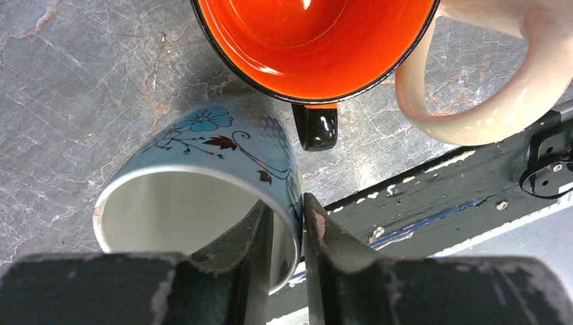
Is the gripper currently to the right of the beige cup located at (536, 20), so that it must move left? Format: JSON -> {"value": false}
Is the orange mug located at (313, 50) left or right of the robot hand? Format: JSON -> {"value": "right"}
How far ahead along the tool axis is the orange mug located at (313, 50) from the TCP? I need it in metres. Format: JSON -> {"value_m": 0.074}
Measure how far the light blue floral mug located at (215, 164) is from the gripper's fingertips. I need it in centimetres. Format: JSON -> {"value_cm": 5.4}
